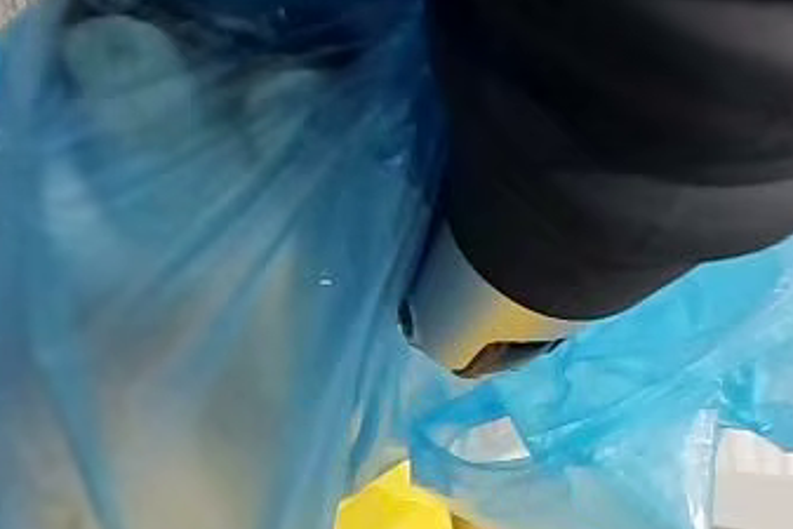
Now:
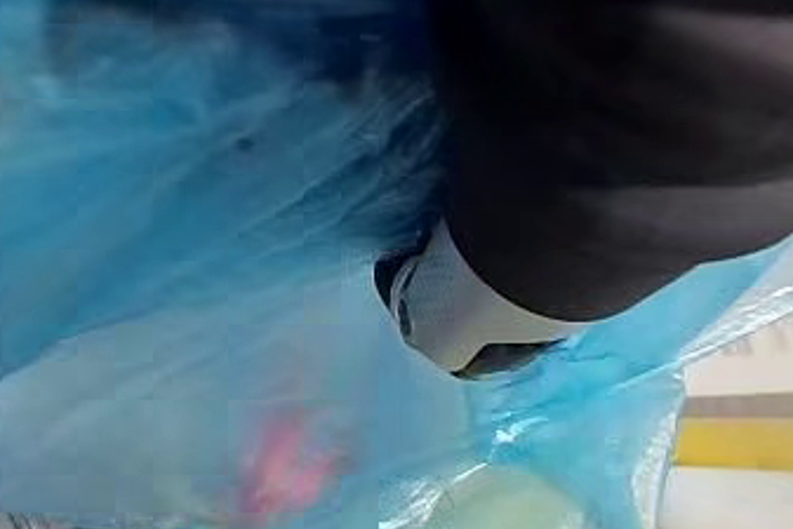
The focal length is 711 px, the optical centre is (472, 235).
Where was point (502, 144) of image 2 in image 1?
on the gripper
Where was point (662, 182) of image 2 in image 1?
on the gripper
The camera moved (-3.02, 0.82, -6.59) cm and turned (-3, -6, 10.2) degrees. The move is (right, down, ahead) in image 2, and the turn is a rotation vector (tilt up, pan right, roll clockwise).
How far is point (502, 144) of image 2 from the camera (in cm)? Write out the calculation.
Same point in image 1: it moves with the camera, so can't triangulate
Depth by eye: about 7.2 cm
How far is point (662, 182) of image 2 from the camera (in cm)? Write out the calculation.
Same point in image 1: it moves with the camera, so can't triangulate
Depth by eye: about 6.6 cm
